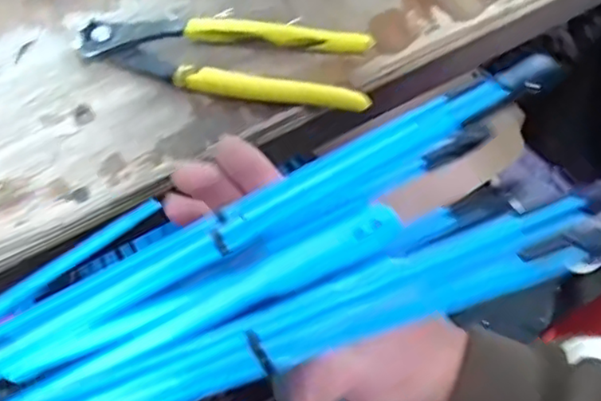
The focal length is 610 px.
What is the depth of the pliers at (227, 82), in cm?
34.8
